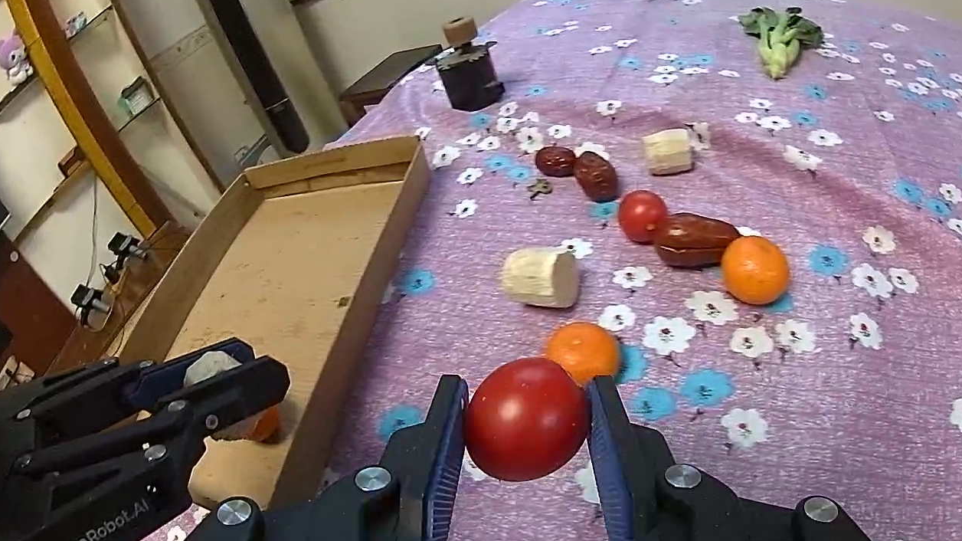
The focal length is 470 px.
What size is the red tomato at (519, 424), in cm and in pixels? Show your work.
Physical size: about 3.1 cm
Edges: (477, 464), (571, 378)
Size in pixels = sqrt((571 - 477)^2 + (464 - 378)^2) = 127 px
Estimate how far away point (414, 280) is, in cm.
30.2
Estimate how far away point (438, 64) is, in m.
0.447
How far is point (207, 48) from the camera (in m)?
1.614
